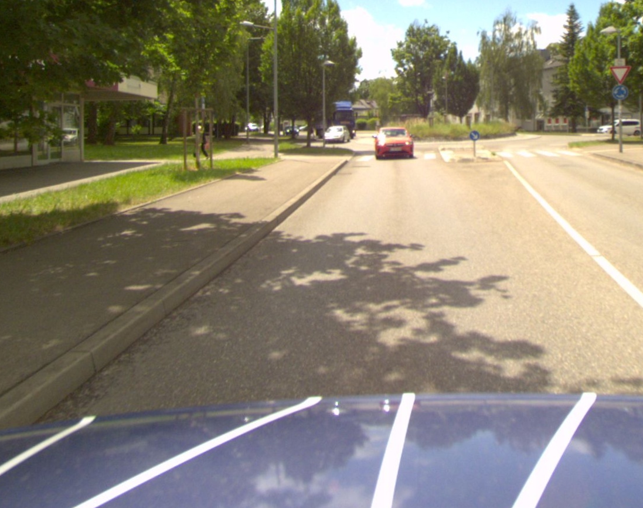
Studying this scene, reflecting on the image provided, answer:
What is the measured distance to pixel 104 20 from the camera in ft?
23.7

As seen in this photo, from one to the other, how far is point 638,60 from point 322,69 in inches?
663

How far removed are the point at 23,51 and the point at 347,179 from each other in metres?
11.8

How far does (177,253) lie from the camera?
705 centimetres

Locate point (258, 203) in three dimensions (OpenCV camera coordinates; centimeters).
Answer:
(-115, -100, 1075)

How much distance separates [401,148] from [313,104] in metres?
10.8

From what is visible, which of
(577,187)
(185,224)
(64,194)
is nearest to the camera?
(185,224)

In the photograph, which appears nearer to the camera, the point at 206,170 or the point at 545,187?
the point at 545,187

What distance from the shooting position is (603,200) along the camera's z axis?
999 centimetres

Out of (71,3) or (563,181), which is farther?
(563,181)

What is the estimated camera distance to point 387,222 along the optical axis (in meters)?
9.01

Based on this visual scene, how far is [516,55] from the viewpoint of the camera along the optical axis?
64.3 meters

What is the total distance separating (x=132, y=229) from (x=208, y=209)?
1.92 metres

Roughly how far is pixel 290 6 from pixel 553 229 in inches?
1064

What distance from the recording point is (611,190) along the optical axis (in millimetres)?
11165

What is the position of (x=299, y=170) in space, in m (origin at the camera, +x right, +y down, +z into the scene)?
(-0.64, -2.78, 17.91)

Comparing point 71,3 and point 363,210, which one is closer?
point 71,3

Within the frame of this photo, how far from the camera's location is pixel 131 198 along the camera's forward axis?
38.3 ft

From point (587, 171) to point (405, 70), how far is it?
209ft

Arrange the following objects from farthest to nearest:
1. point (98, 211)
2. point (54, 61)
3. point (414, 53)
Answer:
point (414, 53) → point (98, 211) → point (54, 61)

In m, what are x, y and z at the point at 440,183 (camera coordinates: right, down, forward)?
(3.24, -1.84, 14.07)

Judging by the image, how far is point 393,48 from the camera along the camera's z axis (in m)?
74.1

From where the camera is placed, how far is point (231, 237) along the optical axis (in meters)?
7.91
